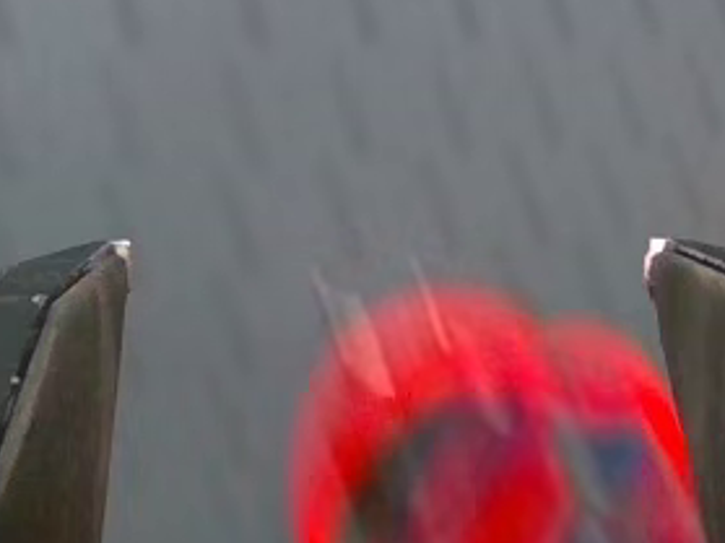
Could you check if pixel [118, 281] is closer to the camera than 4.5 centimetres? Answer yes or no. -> no
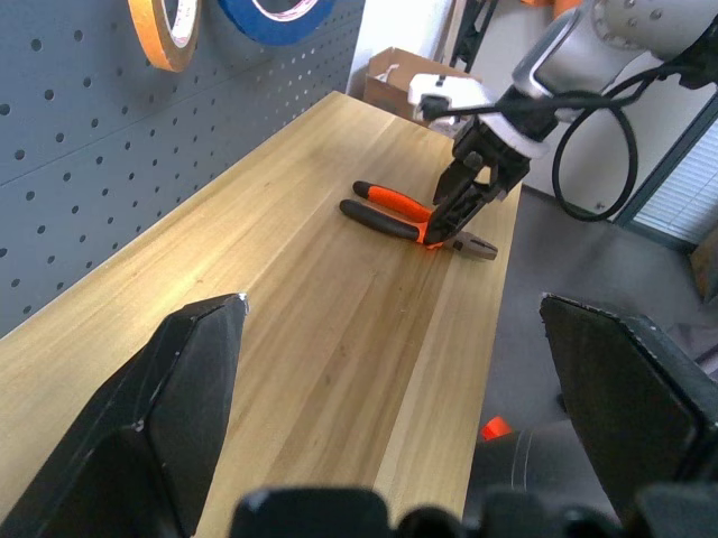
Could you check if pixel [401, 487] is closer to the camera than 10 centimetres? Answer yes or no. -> no
